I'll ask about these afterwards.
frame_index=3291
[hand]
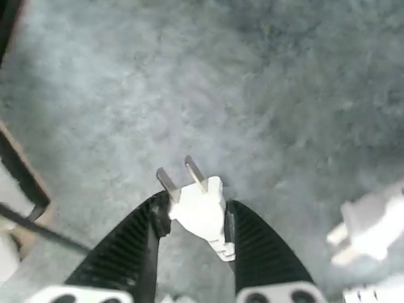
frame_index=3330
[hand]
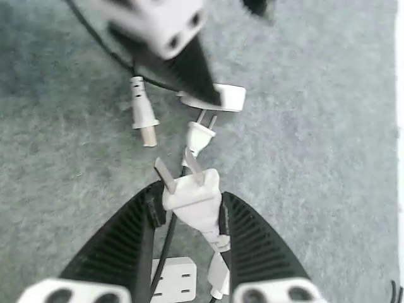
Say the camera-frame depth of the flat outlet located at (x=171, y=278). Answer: ~0.218 metres
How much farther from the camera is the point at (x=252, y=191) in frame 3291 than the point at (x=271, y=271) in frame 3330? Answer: 0.043 metres
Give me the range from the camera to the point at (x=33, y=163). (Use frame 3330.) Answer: ~0.192 metres
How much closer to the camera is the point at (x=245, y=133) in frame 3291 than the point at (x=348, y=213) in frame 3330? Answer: 0.256 metres
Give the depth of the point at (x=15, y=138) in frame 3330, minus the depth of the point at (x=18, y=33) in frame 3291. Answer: 0.076 metres
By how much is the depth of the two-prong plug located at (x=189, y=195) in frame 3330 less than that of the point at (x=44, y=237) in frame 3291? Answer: 0.057 metres
